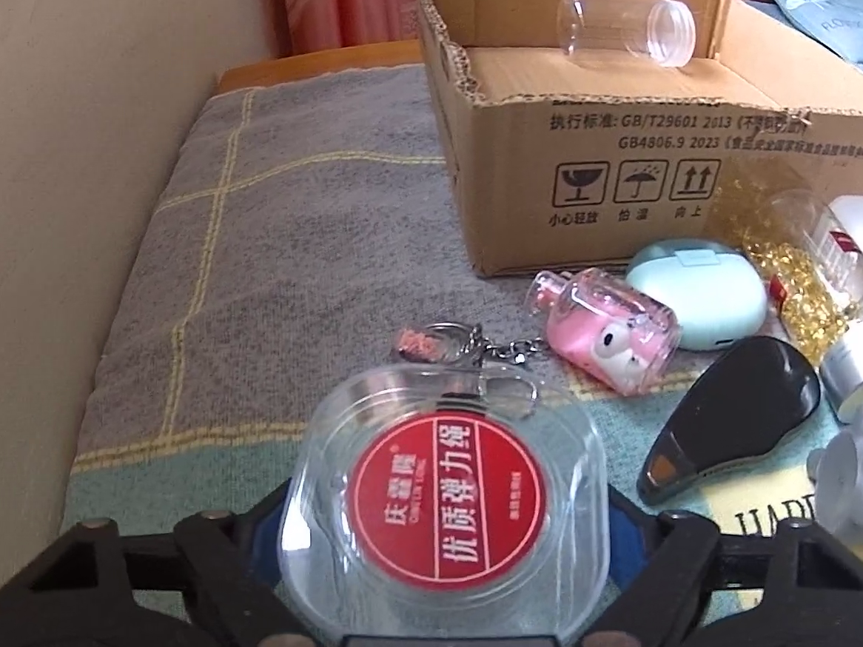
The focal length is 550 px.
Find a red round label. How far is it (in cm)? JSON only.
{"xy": [445, 494], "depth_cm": 11.6}
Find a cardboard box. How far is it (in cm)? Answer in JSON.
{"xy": [572, 163], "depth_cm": 17.8}
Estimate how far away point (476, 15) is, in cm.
34.3
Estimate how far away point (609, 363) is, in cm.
17.0
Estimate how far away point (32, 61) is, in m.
0.15
